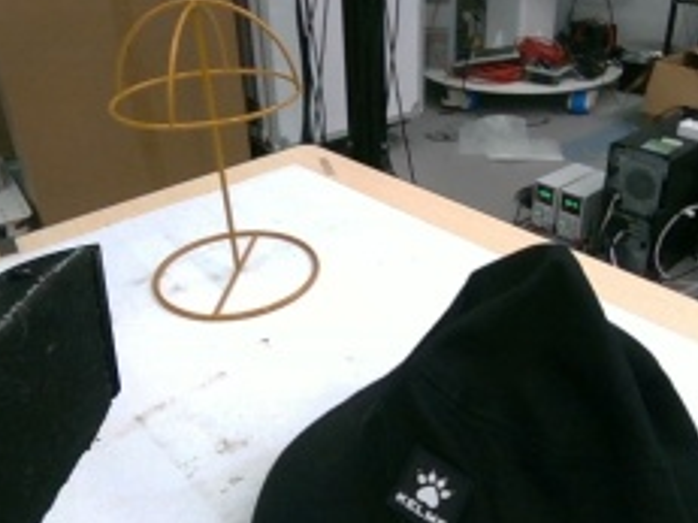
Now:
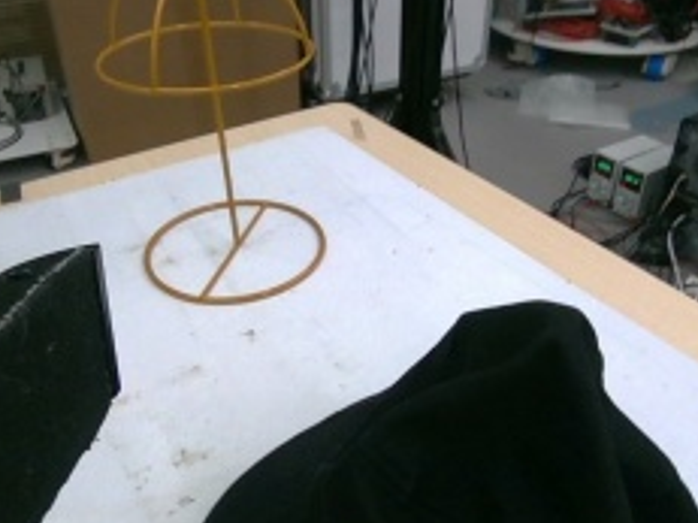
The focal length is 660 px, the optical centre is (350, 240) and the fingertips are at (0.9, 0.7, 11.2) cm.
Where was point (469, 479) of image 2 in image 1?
[504, 378]
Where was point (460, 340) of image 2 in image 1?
[472, 290]
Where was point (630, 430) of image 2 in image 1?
[619, 334]
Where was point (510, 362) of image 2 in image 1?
[526, 281]
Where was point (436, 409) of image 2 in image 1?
[471, 328]
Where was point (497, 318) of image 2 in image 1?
[502, 265]
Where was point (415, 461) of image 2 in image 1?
[458, 374]
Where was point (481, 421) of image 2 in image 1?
[508, 331]
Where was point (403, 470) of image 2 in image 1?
[450, 381]
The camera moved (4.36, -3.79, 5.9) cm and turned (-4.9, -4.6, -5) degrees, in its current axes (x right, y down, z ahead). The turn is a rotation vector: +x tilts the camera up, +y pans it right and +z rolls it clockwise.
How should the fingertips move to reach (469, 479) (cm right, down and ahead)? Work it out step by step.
Match in image 1: (504, 378)
Lens distortion: small
With the camera's turn undone = (504, 378) rotated by (4.9, 4.6, 5) degrees = (548, 338)
Shift in y = 338 - 479 = -141 px
Pixels from centre = 338 - 240 = 98 px
Depth = (focal length * move down - pixels from centre * move ahead) / shift = (660 * (-3.79) - 98 * 5.9) / (-141) = (-2501.4 - 578.2) / (-141) = -3079.6 / (-141) = 21.8 cm
Right of the camera = (x - centre x) * depth / focal length = (469 - 350) * 21.8 / 660 = 3.9 cm
Down from the camera = (y - centre y) * depth / focal length = (479 - 240) * 21.8 / 660 = 7.9 cm
From the fingertips = (right, down, depth) - fingertips = (3.9, 7.9, 21.8) - (0.9, 0.7, 11.2) = (3.0, 7.2, 10.6) cm
Between the fingers? no
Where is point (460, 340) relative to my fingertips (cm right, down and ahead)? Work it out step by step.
Match in image 1: (472, 290)
Lens distortion: small
With the camera's turn undone = (472, 290) rotated by (4.9, 4.6, 5) degrees = (525, 247)
Shift in y = 247 - 340 = -93 px
Pixels from centre = 247 - 240 = 7 px
Depth = (focal length * move down - pixels from centre * move ahead) / shift = (660 * (-3.79) - 7 * 5.9) / (-93) = (-2501.4 - 41.3) / (-93) = -2542.7 / (-93) = 27.3 cm
Right of the camera = (x - centre x) * depth / focal length = (460 - 350) * 27.3 / 660 = 4.5 cm
Down from the camera = (y - centre y) * depth / focal length = (340 - 240) * 27.3 / 660 = 4.1 cm
From the fingertips = (right, down, depth) - fingertips = (4.5, 4.1, 27.3) - (0.9, 0.7, 11.2) = (3.6, 3.4, 16.1) cm
Between the fingers? no
